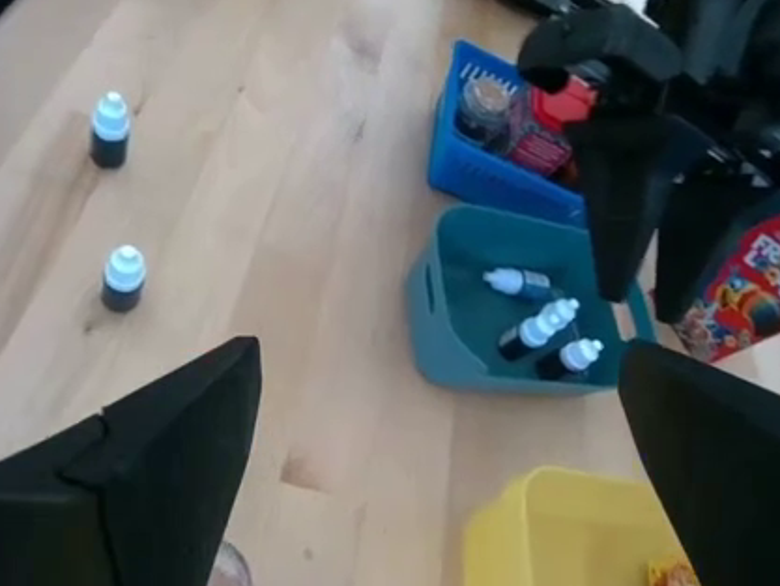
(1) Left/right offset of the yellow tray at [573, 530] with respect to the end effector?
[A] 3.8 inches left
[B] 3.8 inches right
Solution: B
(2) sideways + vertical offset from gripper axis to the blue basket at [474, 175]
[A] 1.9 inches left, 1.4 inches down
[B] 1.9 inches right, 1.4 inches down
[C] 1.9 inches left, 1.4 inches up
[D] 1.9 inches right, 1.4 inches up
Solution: B
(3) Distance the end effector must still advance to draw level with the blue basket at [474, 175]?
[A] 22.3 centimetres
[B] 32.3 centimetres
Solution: B
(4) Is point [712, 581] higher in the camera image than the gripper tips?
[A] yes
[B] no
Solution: B
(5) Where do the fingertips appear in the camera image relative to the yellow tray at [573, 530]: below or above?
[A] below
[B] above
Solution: B
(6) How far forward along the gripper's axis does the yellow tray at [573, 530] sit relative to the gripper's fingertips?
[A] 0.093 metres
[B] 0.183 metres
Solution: B
